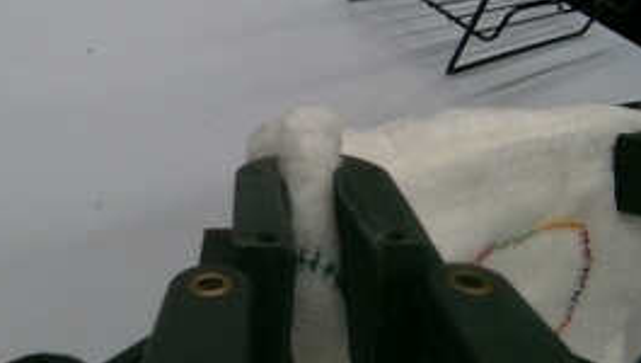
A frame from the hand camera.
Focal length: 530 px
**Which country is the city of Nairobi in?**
Nairobi is in Kenya.

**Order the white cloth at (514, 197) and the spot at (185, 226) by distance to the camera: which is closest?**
The white cloth at (514, 197).

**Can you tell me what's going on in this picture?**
A dark gripper is pinching a fold of white cloth with colorful stitching above a pale surface, with a black wire rack in the background.

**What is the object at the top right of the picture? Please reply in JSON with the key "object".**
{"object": "black wire rack"}

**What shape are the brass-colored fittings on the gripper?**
Round, like small rings

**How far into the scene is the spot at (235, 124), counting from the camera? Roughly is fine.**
Roughly 27 cm.

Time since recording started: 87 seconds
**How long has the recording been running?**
The recording has been running for 87 seconds.

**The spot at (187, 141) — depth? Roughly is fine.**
Roughly 25 cm.

